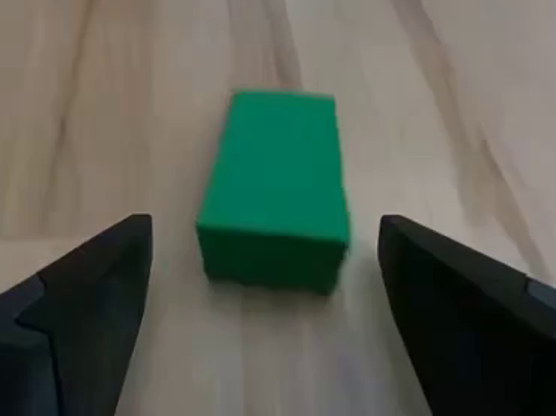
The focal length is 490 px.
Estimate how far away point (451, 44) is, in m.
0.156
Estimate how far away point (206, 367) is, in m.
0.101
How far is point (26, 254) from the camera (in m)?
0.119
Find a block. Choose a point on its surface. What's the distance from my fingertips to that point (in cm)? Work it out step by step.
Where the fingertips would meet: pixel (266, 230), depth ≈ 10.9 cm
Block: pixel (274, 188), depth ≈ 10.4 cm
Forward = object depth - fingertip depth = 10.4 - 10.9 = -0.5 cm
Right of the fingertips ≈ 0.1 cm
Down from the fingertips ≈ -1.0 cm
Distance = sqrt(forward^2 + right^2 + down^2) = sqrt((-0.5)^2 + 0.1^2 + (-1.0)^2) = 1.1 cm
